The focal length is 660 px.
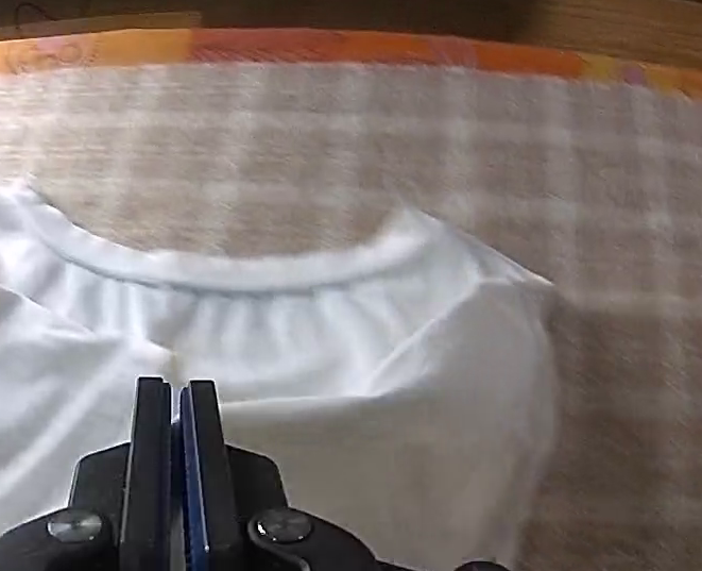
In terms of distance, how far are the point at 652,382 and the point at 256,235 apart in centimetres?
15.9

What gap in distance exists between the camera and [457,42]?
0.290 meters

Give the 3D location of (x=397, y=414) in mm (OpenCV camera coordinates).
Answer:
(15, 37, 192)

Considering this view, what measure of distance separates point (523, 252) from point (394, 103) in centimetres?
8.4

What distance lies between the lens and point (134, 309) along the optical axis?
23.0 cm

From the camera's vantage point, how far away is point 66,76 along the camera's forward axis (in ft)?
0.945

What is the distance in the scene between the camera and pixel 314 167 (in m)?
0.260

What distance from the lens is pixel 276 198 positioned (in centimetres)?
25.4

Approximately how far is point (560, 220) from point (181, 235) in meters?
0.147

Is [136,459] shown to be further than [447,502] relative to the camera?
No

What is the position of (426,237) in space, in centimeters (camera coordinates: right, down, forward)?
(2.7, -1.6, 23.5)

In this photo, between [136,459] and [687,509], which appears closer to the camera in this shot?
[136,459]

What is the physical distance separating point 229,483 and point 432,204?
178 millimetres

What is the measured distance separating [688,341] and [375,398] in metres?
0.126

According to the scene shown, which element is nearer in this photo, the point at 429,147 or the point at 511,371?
the point at 511,371

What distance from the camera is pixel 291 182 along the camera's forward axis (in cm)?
25.8

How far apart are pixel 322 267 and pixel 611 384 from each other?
113 mm

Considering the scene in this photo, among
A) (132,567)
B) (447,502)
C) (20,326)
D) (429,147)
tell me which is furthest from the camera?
(429,147)

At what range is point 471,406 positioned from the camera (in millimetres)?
198

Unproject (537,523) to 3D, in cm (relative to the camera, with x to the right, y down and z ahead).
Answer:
(6.5, 7.7, 20.4)

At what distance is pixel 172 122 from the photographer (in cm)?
27.2

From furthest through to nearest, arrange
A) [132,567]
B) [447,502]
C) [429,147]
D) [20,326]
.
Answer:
[429,147]
[20,326]
[447,502]
[132,567]

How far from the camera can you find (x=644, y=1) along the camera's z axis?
741mm
